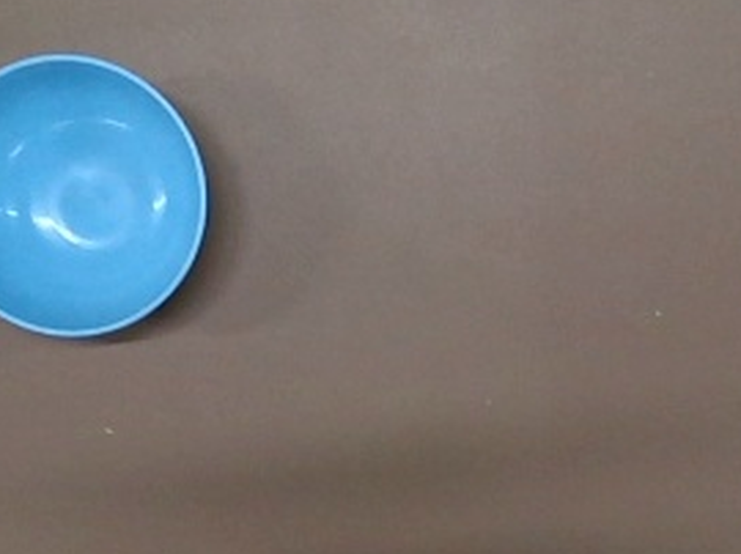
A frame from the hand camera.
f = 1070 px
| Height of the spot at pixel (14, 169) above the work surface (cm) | 2.3 |
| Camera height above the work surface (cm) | 56.8 |
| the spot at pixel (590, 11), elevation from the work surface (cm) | 0.0 |
